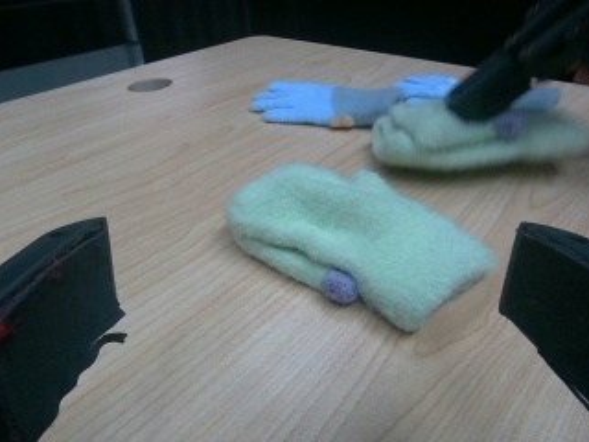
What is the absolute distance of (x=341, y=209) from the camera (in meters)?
0.189

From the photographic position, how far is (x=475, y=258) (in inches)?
6.73

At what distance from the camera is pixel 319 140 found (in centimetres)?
30.6

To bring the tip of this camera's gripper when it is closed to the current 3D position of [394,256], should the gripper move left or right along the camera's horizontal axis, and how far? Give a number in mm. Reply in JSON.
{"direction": "right", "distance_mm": 39}

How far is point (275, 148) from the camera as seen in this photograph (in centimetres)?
29.8

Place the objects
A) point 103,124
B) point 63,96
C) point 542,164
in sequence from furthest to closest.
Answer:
point 63,96, point 103,124, point 542,164

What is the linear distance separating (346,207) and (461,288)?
0.195ft

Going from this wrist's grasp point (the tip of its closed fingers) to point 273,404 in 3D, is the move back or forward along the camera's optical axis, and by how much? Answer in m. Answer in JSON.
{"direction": "forward", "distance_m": 0.022}

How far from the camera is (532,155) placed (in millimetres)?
245

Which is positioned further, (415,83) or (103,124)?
(415,83)

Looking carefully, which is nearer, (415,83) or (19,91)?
(415,83)

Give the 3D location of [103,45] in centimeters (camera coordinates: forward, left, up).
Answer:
(132.6, 65.3, 60.3)

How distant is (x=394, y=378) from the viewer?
0.472ft

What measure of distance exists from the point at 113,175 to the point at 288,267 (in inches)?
6.25

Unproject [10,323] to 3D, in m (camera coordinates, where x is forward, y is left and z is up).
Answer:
(0.058, 0.043, -0.016)

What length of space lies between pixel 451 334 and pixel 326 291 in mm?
51

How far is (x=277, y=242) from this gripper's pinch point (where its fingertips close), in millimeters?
71

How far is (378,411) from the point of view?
13.4 centimetres

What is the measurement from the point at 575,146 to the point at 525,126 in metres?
0.032

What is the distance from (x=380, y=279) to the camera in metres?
0.161

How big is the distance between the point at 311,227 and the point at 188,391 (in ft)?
0.280

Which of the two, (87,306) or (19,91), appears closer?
(87,306)

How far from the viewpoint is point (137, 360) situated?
150 mm

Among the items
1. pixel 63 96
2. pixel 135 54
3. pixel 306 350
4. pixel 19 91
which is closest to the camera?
pixel 306 350

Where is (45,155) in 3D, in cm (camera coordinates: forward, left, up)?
(30.0, 19.5, 5.1)

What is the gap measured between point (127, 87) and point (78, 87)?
0.211ft

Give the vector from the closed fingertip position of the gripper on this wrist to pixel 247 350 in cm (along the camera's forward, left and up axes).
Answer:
(3.9, 2.1, -4.3)
